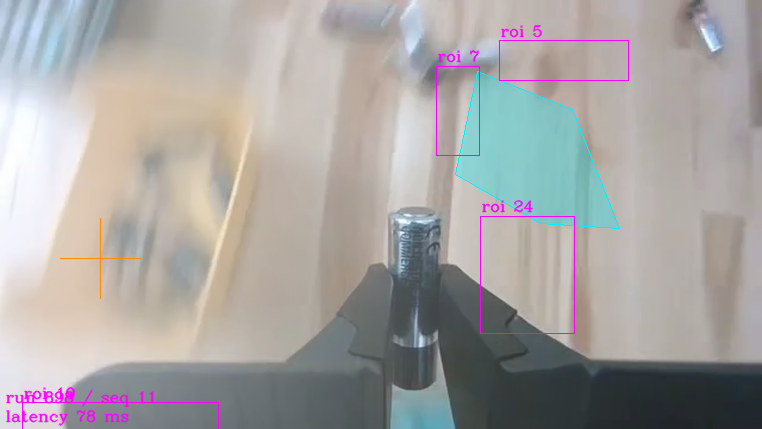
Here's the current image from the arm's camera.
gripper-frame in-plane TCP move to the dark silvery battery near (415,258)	Left by 0.1 inches / up by 0.6 inches.
